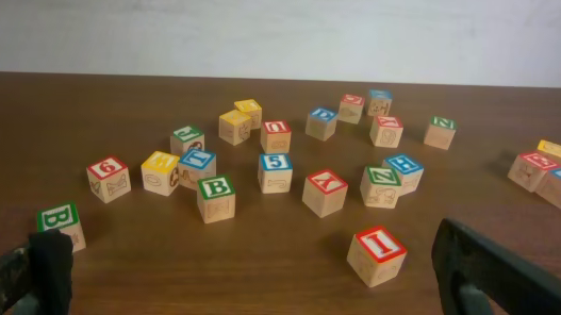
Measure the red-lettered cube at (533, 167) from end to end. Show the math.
Actual size ≈ 4.1 cm
Edge pixels: (521, 186), (542, 155)
Apparent size = sqrt((542 - 521)^2 + (186 - 155)^2) = 37 px
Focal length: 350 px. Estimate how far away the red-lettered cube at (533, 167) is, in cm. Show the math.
Distance from the camera = focal length * actual size / apparent size = 350 * 4.1 / 37 = 38.8 cm
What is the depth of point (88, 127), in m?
0.464
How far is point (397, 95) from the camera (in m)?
0.588
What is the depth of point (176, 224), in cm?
32.3
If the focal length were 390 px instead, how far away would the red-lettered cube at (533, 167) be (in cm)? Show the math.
Distance from the camera = focal length * actual size / apparent size = 390 * 4.1 / 37 = 43.2 cm
